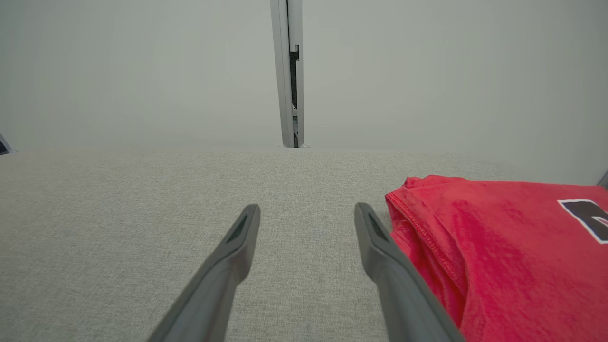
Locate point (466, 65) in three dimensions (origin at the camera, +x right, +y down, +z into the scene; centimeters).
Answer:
(39.6, -30.2, 56.3)

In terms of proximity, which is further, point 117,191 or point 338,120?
point 338,120

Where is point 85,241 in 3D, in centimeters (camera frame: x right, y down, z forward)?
(-22.5, 5.4, 23.4)

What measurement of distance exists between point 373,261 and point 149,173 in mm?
365

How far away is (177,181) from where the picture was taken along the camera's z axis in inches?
12.79

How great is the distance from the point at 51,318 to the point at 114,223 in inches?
4.23

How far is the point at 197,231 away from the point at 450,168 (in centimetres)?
35.4

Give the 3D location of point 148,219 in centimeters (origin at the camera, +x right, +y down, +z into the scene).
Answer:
(-17.3, 3.4, 25.9)

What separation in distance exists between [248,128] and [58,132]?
2.096 ft

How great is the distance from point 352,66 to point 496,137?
1.484 feet

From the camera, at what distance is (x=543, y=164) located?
0.67 metres

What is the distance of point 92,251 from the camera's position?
221 mm

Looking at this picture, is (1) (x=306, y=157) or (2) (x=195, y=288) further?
(1) (x=306, y=157)

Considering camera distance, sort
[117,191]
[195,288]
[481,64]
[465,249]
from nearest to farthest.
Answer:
1. [195,288]
2. [465,249]
3. [117,191]
4. [481,64]

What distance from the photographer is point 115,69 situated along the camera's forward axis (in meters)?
0.61

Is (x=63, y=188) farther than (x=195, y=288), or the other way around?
(x=63, y=188)

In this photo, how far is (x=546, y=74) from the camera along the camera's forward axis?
55.2cm

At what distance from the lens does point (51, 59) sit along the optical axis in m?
0.60

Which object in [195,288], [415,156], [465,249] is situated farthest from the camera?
[415,156]

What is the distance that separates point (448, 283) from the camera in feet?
0.51

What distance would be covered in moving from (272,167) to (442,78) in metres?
0.52

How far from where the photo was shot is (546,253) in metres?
0.15

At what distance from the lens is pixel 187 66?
606 mm
